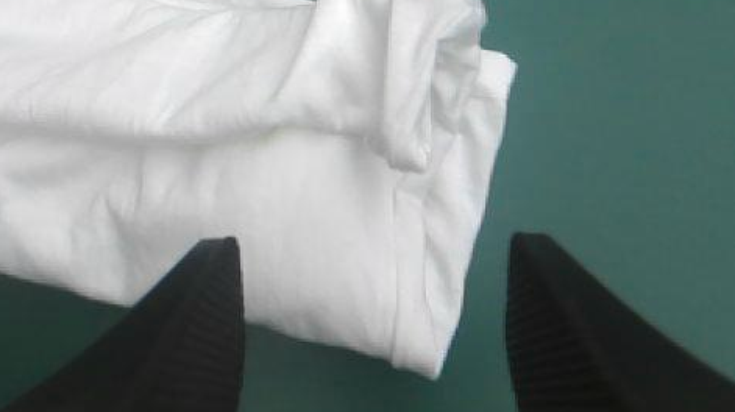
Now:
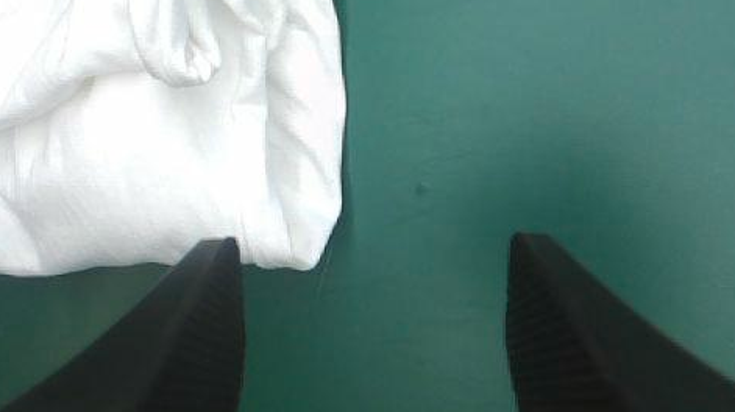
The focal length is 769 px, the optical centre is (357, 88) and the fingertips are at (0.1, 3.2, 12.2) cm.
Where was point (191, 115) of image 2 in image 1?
[365, 192]
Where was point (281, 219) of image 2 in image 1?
[429, 322]
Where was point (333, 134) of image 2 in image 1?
[464, 245]
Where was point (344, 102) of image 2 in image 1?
[480, 215]
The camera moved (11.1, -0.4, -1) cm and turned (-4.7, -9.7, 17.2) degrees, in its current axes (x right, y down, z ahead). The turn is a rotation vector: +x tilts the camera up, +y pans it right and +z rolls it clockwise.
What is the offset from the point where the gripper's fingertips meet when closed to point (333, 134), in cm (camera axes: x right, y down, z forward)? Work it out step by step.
Same point in image 1: (464, 245)
Lens distortion: small
Corrected for the turn = (464, 245) rotated by (4.7, 9.7, -17.2) degrees = (632, 127)
Shift in x = 632 - 333 = 299 px
Pixels from centre = 632 - 357 = 275 px
Depth = (focal length * move right - pixels from centre * move ahead) / shift = (769 * 11.1 - 275 * (-1)) / 299 = (8535.9 - (-275)) / 299 = 8810.9 / 299 = 29.5 cm
Right of the camera = (x - centre x) * depth / focal length = (333 - 357) * 29.5 / 769 = -0.9 cm
Down from the camera = (y - centre y) * depth / focal length = (134 - 88) * 29.5 / 769 = 1.8 cm
From the fingertips = (right, down, depth) - fingertips = (-0.9, 1.8, 29.5) - (0.1, 3.2, 12.2) = (-1.0, -1.4, 17.3) cm
Would closing now pinch that exact spot? no
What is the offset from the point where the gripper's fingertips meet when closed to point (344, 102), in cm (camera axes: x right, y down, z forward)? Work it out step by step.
Same point in image 1: (480, 215)
Lens distortion: small
Corrected for the turn = (480, 215) rotated by (4.7, 9.7, -17.2) degrees = (640, 93)
Shift in x = 640 - 344 = 296 px
Pixels from centre = 640 - 357 = 283 px
Depth = (focal length * move right - pixels from centre * move ahead) / shift = (769 * 11.1 - 283 * (-1)) / 296 = (8535.9 - (-283)) / 296 = 8818.9 / 296 = 29.8 cm
Right of the camera = (x - centre x) * depth / focal length = (344 - 357) * 29.8 / 769 = -0.5 cm
Down from the camera = (y - centre y) * depth / focal length = (102 - 88) * 29.8 / 769 = 0.5 cm
From the fingertips = (right, down, depth) - fingertips = (-0.5, 0.5, 29.8) - (0.1, 3.2, 12.2) = (-0.6, -2.7, 17.6) cm
Would closing now pinch that exact spot? no
